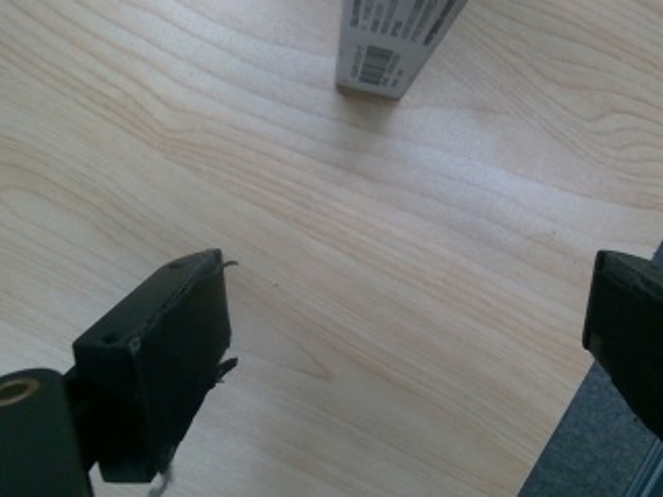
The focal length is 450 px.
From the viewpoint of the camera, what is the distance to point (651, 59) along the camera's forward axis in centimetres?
18.1

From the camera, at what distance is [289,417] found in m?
0.194

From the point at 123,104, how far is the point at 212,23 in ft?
0.158

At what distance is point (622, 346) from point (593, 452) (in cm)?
103.9

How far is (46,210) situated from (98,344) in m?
0.151

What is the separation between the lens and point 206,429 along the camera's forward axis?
0.638 ft

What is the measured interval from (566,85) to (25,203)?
228 millimetres

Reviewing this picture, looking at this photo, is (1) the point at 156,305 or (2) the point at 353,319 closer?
(1) the point at 156,305

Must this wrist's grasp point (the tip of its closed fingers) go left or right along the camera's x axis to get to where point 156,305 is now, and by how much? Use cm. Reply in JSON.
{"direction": "left", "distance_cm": 4.7}

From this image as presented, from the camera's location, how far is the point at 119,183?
18.9 cm

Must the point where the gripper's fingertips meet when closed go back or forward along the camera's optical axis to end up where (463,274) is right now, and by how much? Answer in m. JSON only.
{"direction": "forward", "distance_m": 0.077}

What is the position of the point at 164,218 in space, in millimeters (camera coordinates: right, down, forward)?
(-67, -12, 189)

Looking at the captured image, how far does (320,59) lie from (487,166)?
8.3 centimetres

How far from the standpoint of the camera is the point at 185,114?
0.187 metres

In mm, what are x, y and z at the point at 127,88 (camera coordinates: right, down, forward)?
(-81, -64, 186)

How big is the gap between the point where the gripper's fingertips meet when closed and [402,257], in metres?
0.078

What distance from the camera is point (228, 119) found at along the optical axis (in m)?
0.186

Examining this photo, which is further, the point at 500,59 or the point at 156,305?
the point at 500,59

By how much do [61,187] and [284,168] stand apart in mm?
89

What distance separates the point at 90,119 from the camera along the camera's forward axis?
0.187 meters

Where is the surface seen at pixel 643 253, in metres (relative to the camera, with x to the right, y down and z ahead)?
(0.138, 0.002, 0.187)

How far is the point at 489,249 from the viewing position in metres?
0.188

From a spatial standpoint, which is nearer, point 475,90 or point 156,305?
point 156,305

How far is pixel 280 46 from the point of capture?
184 millimetres

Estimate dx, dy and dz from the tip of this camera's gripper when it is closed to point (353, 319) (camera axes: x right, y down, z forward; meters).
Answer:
(-0.009, 0.024, 0.079)
